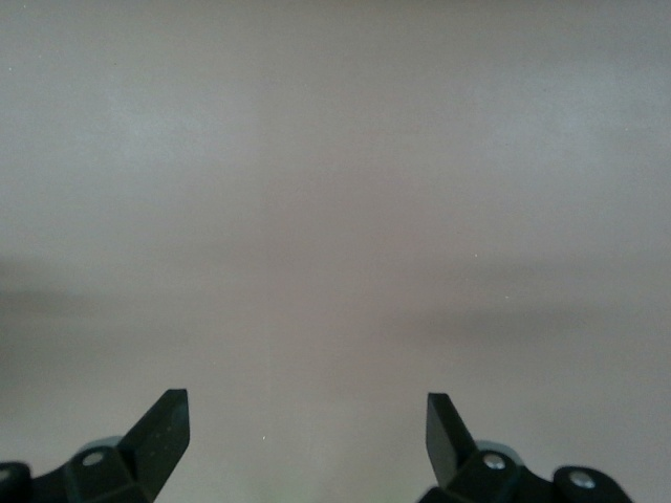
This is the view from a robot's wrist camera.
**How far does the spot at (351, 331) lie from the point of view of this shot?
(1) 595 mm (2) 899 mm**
1

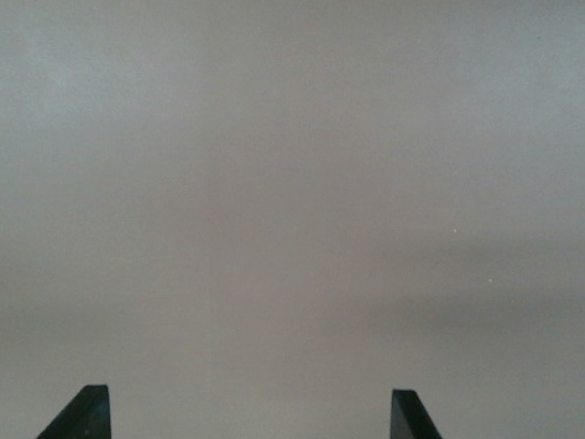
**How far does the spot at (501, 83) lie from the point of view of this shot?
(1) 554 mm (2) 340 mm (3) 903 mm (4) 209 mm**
1

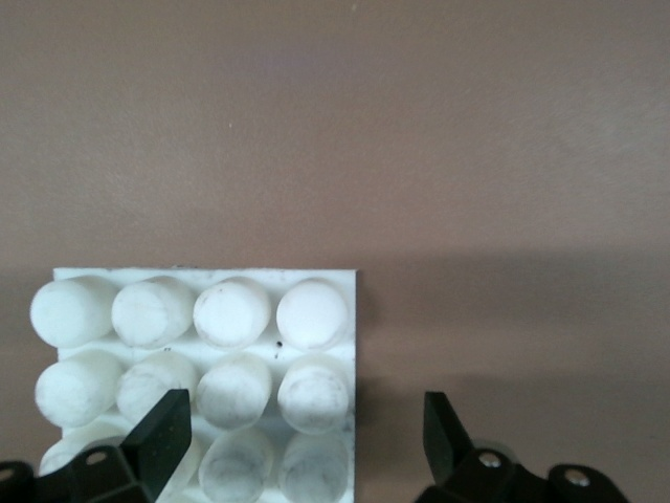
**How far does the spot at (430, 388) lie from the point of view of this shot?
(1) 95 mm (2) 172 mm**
2

